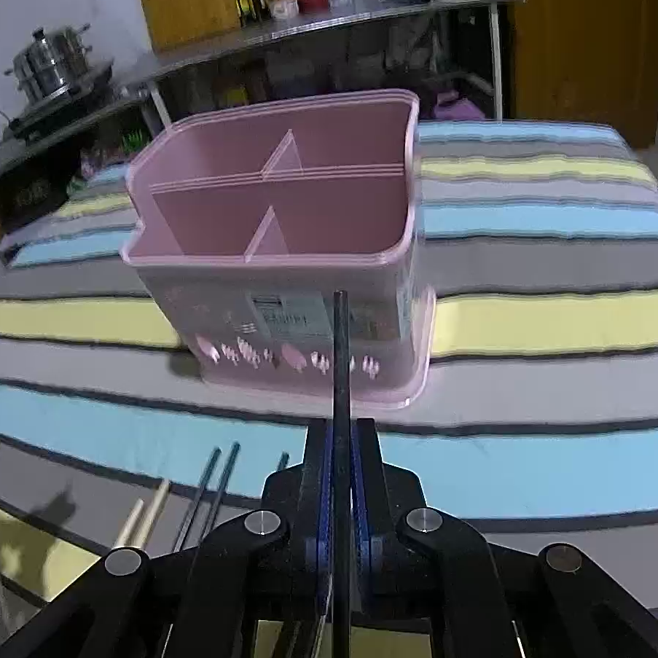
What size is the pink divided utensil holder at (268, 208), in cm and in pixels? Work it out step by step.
Real size ≈ 16.7 cm
Edges: (263, 104), (288, 391)
Size in pixels = sqrt((288 - 263)^2 + (391 - 104)^2) = 288 px
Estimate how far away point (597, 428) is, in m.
0.21
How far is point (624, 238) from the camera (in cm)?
29.1
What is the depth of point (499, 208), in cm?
34.3
